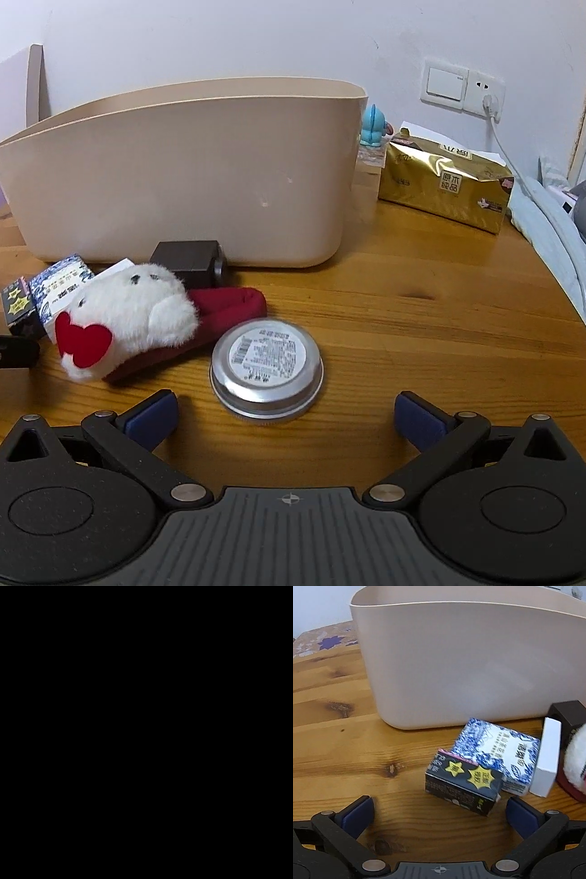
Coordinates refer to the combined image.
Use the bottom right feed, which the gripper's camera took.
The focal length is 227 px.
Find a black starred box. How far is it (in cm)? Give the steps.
Pixel: (464, 786)
Edge pixels: (427, 767), (499, 797)
Span in the image = √((499 − 427)² + (797 − 767)²) = 78 px
Actual span ≈ 5.2 cm
Depth = focal length × actual span / span in the image = 227 × 5.2 / 78 = 15.1 cm
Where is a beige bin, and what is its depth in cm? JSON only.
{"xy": [484, 665], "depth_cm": 15.6}
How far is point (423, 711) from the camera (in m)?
0.187
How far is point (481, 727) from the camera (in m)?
0.182
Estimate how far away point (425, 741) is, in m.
0.204
